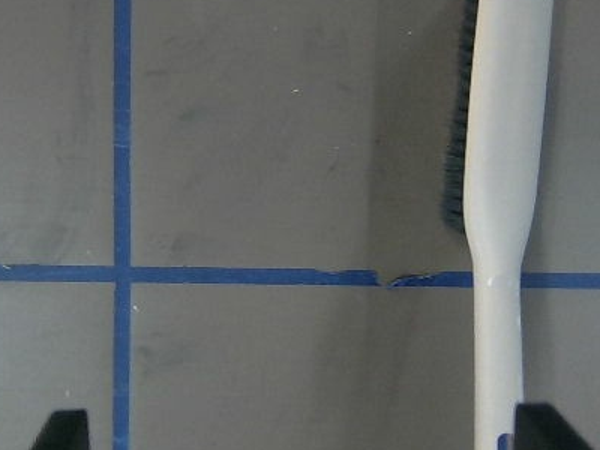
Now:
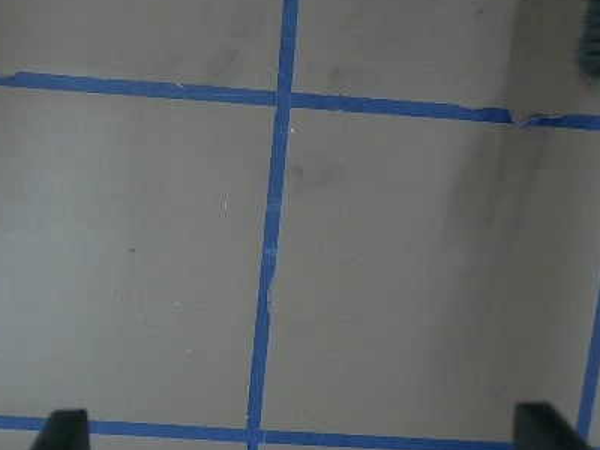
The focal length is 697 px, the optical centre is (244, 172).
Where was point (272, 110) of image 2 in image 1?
[110, 286]
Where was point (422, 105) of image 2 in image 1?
[276, 272]
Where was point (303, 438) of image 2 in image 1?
out of view
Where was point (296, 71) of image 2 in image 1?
[134, 243]
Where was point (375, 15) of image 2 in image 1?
[217, 179]
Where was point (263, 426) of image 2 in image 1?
out of view
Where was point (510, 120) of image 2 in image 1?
[376, 282]
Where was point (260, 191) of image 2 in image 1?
[104, 375]
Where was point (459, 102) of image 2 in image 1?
[317, 266]
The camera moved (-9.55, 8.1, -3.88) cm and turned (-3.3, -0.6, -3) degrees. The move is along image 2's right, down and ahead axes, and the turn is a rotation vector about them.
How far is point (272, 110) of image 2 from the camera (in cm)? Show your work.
In image 1: (110, 286)
Lens distortion: small
Corrected for the turn = (110, 286) rotated by (3.3, 0.6, 3) degrees = (114, 238)
Parallax in x = 114 - 272 = -158 px
Pixels from centre = 114 - 244 = -130 px
Depth = (focal length · move right - pixels from centre · move ahead) / parallax = (697 · (-9.55) - (-130) · (-3.88)) / (-158) = (-6656.35 - 504.4) / (-158) = -7160.75 / (-158) = 45.3 cm
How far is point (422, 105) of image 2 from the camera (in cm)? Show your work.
In image 1: (276, 272)
Lens distortion: small
Corrected for the turn = (276, 272) rotated by (3.3, 0.6, 3) degrees = (279, 233)
Parallax in x = 279 - 422 = -143 px
Pixels from centre = 279 - 244 = 35 px
Depth = (focal length · move right - pixels from centre · move ahead) / parallax = (697 · (-9.55) - 35 · (-3.88)) / (-143) = (-6656.35 - (-135.8)) / (-143) = -6520.55 / (-143) = 45.6 cm
